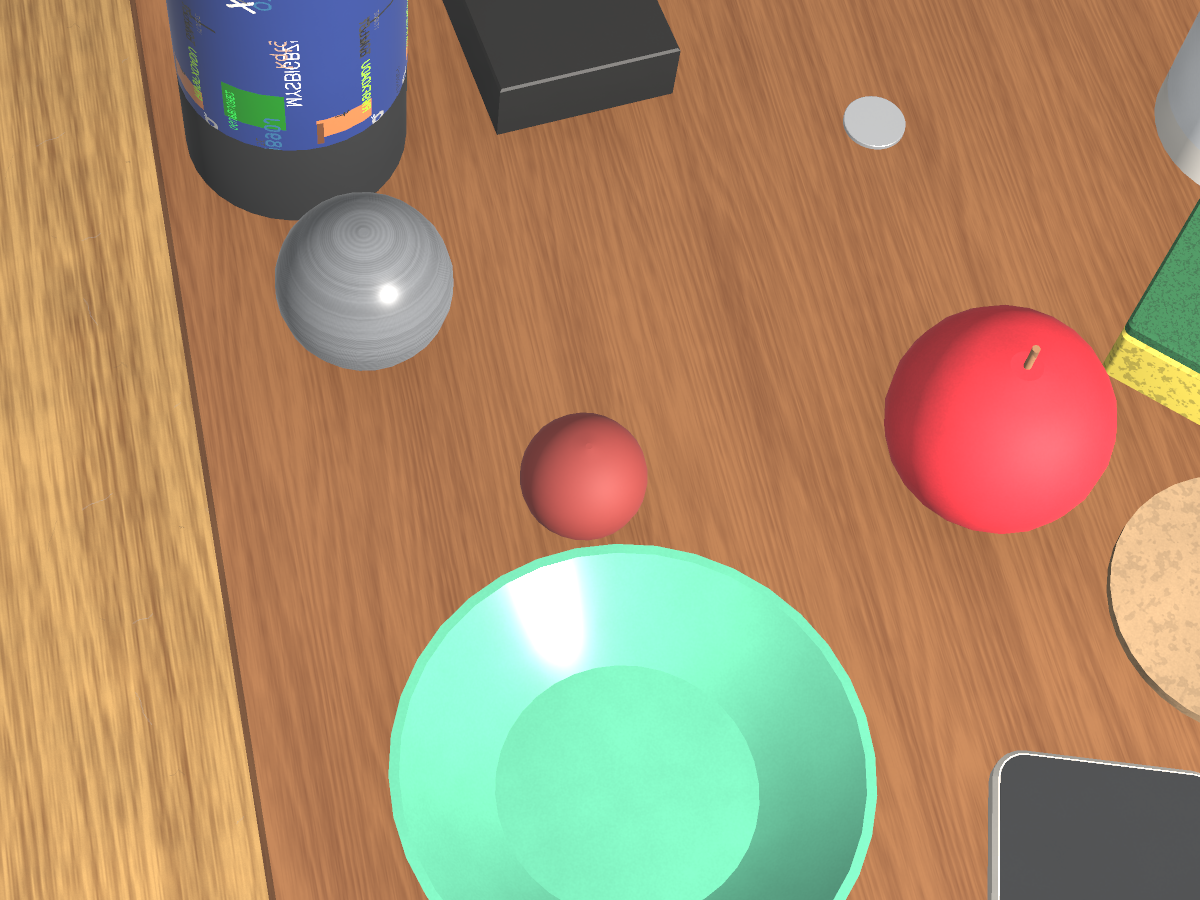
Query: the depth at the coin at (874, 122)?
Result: 0.756 m
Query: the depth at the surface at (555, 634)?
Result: 0.642 m
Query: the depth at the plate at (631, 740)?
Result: 0.635 m
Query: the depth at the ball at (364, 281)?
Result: 0.647 m
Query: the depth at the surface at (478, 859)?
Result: 0.608 m
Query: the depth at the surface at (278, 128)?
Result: 0.672 m
